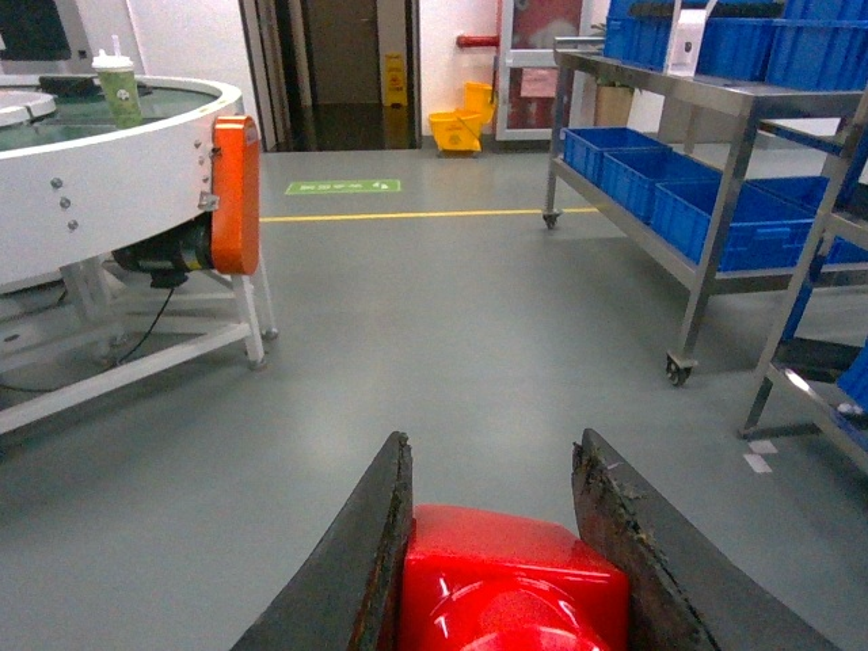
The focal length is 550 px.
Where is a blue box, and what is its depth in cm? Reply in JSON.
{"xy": [818, 54], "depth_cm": 149.1}
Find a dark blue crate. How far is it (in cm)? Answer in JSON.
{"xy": [631, 172], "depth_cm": 207.7}
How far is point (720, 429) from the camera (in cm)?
163.6
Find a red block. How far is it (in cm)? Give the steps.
Location: (498, 582)
Edge pixels: (403, 577), (625, 577)
Apparent span = 625 - 403 = 222 px
Actual span ≈ 3.1 cm
Distance from the camera = focal length × actual span / apparent span = 550 × 3.1 / 222 = 7.7 cm
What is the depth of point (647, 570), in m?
0.069
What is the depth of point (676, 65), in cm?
185.3
